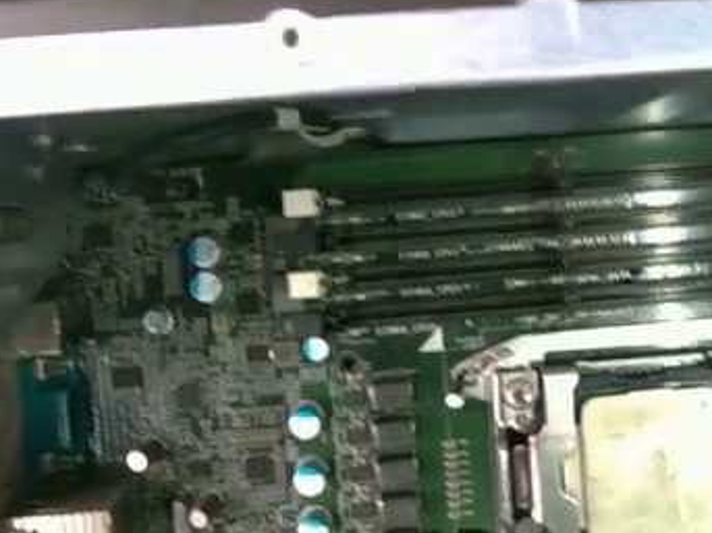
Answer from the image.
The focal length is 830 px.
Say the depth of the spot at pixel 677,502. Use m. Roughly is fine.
Around 0.22 metres.
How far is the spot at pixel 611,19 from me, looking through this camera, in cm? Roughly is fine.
The camera is 7 centimetres from the spot at pixel 611,19.
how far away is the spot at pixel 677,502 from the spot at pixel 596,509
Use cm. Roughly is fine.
Roughly 2 centimetres in a straight line.
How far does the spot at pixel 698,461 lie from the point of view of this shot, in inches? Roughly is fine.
That's 9 inches.
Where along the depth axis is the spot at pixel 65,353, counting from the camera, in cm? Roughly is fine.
That's 22 centimetres.
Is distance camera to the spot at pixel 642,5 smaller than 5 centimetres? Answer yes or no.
No.
